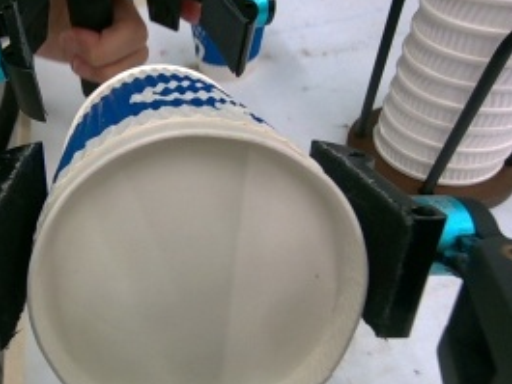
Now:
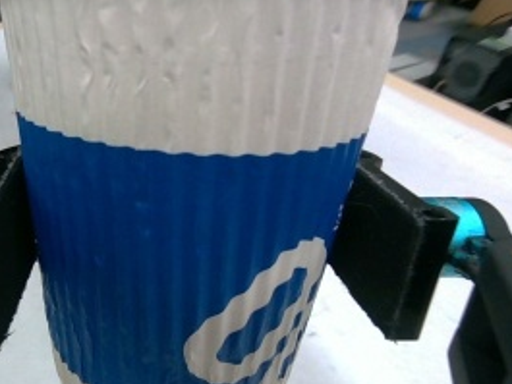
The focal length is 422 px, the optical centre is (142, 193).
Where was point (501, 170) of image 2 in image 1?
out of view
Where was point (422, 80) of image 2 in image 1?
out of view
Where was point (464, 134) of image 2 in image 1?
out of view
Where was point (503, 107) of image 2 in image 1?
out of view
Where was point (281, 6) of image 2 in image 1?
out of view
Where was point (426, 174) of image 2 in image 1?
out of view
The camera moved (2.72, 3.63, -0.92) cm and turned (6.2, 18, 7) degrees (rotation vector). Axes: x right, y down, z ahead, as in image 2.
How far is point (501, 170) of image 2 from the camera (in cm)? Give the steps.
In image 1: out of view, so can't triangulate
Depth ≈ 33.0 cm
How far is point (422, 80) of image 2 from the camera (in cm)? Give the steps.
In image 1: out of view, so can't triangulate
Depth ≈ 152.5 cm
